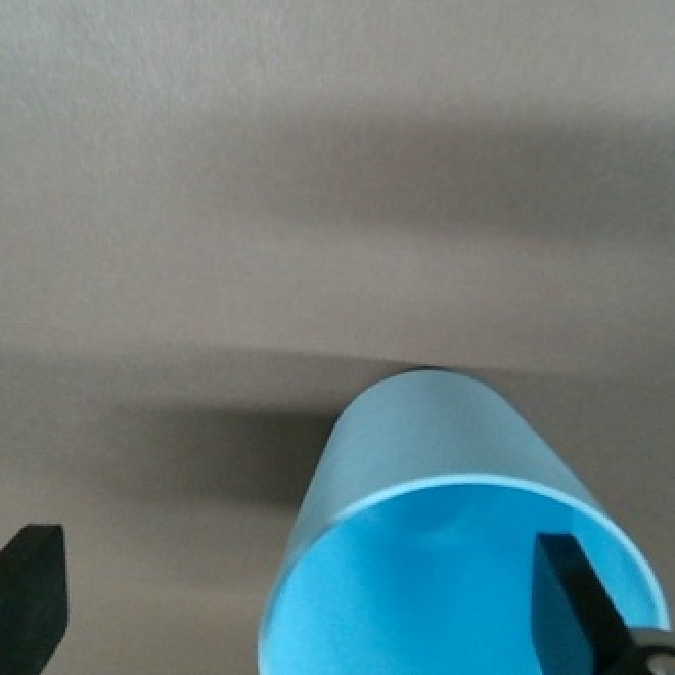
* **the cup at column 395, row 649 side relative to gripper (left/right):** right
* **fingers to the cup at column 395, row 649 forward along the gripper's pointing direction:** 0.024 m
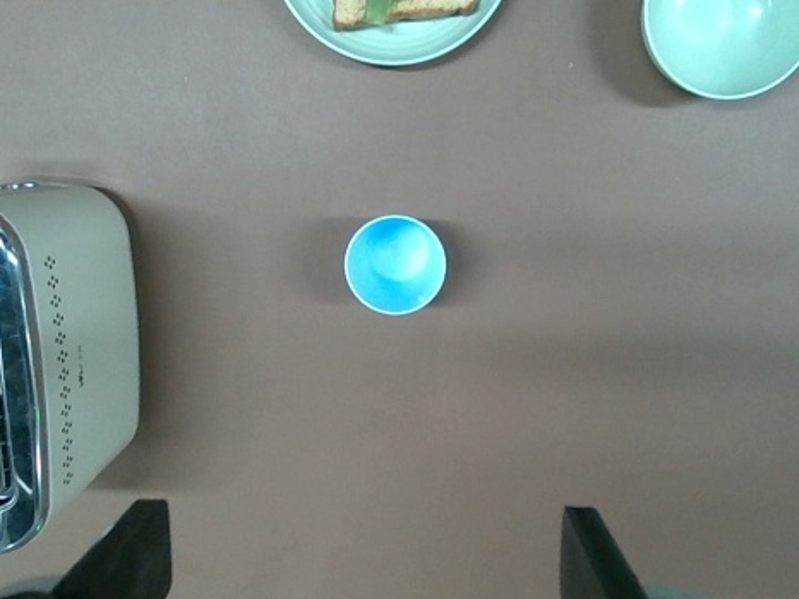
* **the toaster at column 4, row 282 side relative to gripper (left/right):** left
* **fingers to the toaster at column 4, row 282 forward along the gripper's pointing direction:** 0.256 m
